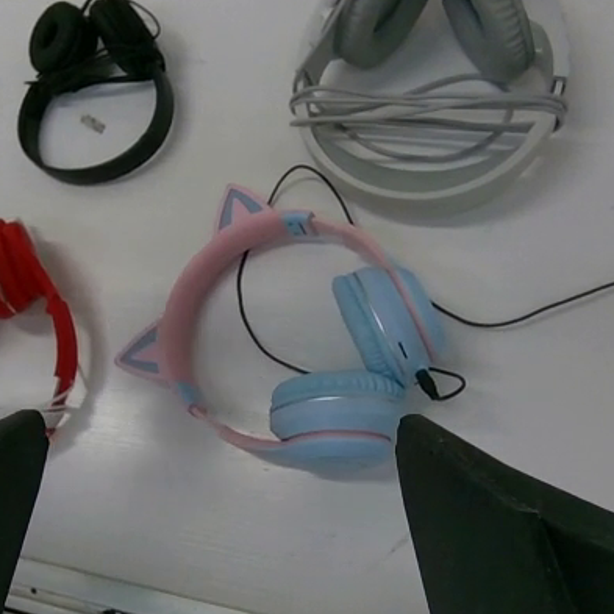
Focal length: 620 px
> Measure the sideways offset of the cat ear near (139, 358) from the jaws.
0.07 m left
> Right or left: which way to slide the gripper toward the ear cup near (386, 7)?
Right
